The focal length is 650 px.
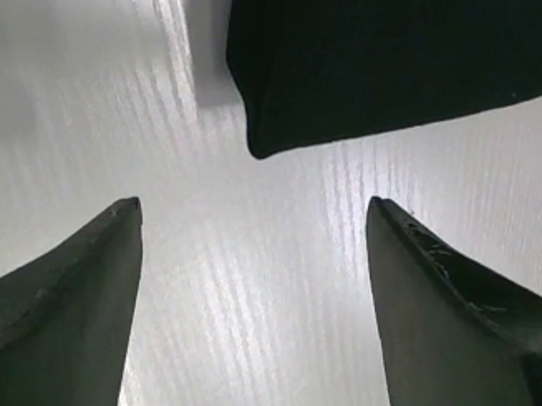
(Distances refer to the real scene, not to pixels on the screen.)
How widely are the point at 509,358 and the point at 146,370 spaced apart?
17.2 centimetres

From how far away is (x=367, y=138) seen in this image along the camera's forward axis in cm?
21.8

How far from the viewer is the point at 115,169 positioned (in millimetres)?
170

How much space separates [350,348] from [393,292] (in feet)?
0.548

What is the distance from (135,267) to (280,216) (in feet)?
0.273

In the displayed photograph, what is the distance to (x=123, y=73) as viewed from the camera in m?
0.156

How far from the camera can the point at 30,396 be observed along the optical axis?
0.079 meters

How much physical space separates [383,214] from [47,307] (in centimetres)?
7.1

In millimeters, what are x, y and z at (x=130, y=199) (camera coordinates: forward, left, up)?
(144, 31, 1)

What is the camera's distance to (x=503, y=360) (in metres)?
0.069

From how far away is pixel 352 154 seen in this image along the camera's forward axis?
0.716 ft

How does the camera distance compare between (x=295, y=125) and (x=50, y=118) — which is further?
(x=295, y=125)

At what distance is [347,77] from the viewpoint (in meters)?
0.186

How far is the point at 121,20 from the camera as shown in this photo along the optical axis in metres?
0.148

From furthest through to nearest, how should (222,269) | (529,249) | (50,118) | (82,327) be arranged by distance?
(529,249) > (222,269) > (50,118) > (82,327)

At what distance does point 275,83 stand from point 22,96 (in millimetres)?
66

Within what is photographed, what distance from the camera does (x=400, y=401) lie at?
12.1cm

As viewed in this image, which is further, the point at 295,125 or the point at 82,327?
the point at 295,125

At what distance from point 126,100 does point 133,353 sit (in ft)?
0.301

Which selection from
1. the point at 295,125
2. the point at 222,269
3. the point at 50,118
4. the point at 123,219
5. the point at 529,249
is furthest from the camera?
the point at 529,249

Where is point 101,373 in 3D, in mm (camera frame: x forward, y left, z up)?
(113, 29, -29)

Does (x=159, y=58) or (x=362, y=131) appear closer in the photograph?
(x=159, y=58)

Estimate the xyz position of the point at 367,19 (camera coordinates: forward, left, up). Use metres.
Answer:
(0.177, -0.027, 0.052)
